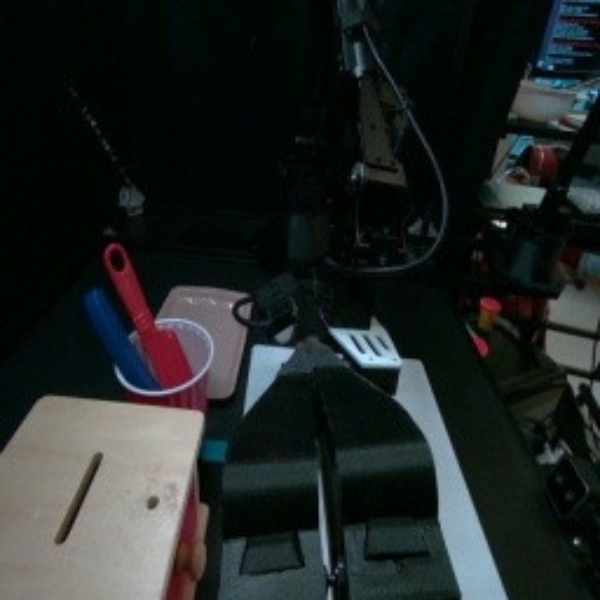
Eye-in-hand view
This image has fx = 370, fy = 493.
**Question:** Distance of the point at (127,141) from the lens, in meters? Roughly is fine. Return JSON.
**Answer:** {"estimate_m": 0.94}

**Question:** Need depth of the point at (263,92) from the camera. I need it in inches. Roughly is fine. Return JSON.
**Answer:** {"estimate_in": 34}

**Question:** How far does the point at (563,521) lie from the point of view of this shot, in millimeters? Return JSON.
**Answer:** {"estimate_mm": 408}

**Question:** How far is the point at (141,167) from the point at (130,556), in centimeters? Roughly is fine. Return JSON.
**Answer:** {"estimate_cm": 87}

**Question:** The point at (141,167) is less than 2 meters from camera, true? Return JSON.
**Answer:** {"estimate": true}

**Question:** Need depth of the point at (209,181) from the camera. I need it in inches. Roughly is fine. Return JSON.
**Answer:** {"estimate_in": 38}

